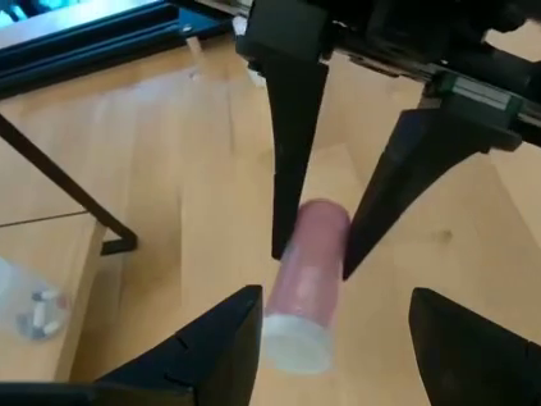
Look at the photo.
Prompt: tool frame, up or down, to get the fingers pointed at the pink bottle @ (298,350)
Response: Down.

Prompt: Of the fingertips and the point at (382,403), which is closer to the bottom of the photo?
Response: The point at (382,403).

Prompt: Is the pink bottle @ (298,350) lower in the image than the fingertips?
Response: Yes.

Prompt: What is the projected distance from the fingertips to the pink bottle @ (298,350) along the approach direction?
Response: About 10 mm.

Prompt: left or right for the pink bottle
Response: Left.

